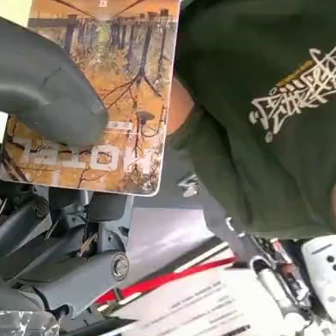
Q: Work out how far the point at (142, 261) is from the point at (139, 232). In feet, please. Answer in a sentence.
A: Measured point to point, the point at (142, 261) and the point at (139, 232) are 5.8 ft apart.
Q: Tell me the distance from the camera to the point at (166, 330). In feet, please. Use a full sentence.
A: The distance from the camera to the point at (166, 330) comes out to 25.1 ft.
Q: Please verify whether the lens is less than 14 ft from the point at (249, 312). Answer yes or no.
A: no
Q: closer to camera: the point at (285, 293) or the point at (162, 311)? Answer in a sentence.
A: Comparing how far the point at (285, 293) and the point at (162, 311) are from the camera, the nearer is the point at (285, 293).
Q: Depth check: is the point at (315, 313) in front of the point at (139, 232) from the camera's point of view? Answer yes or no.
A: yes
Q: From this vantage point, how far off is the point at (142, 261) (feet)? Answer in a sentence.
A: Relative to the camera, the point at (142, 261) sits at a depth of 20.2 ft.
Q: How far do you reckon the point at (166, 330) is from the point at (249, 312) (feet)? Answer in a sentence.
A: Taking depth into account, the point at (166, 330) and the point at (249, 312) are 5.8 ft apart.
